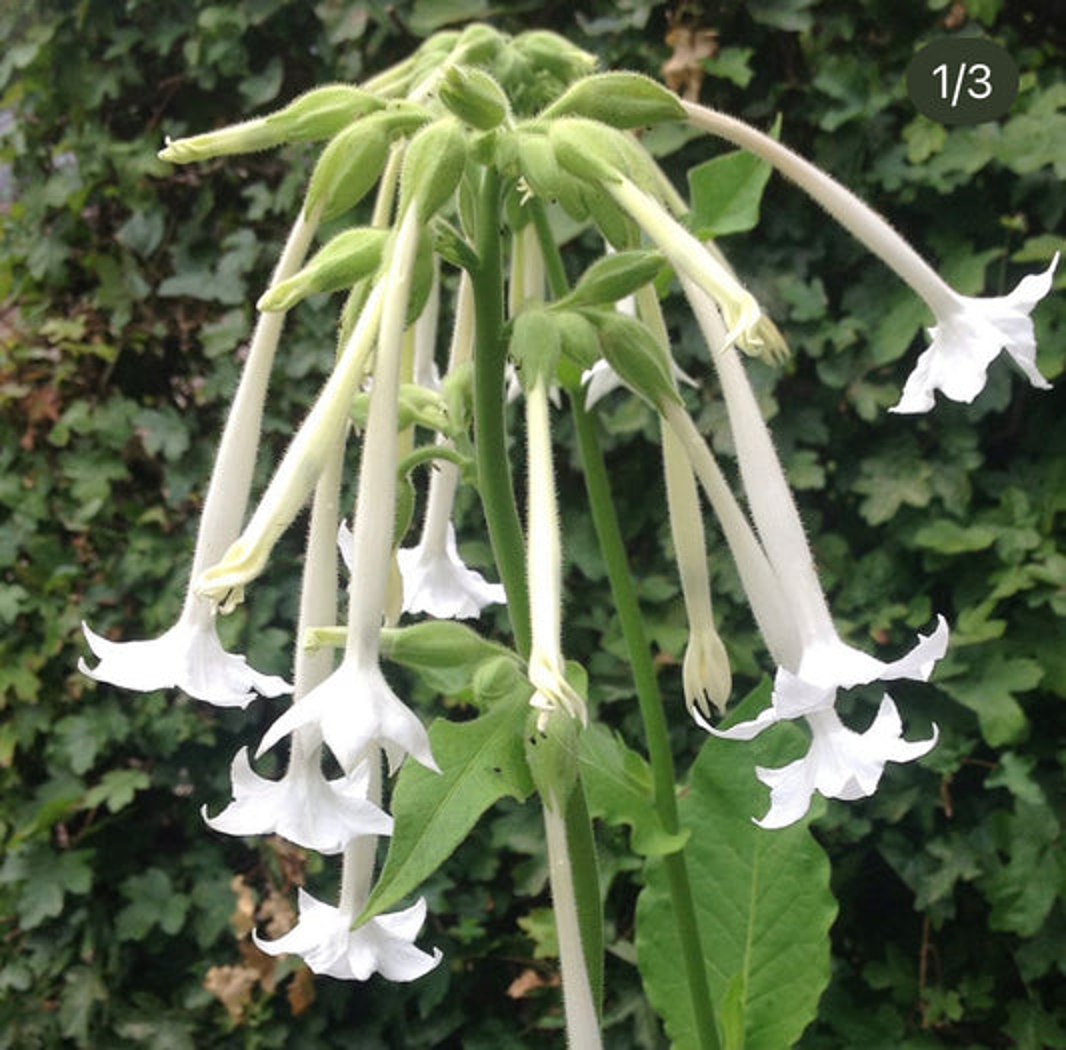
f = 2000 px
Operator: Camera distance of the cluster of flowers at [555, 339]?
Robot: About 339 mm
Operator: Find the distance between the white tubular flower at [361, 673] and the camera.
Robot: About 302 mm
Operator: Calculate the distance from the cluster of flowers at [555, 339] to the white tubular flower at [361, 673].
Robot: About 72 mm
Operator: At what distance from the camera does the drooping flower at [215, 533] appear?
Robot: About 333 mm
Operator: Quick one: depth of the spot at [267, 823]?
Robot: About 310 mm
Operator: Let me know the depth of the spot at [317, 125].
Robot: About 348 mm
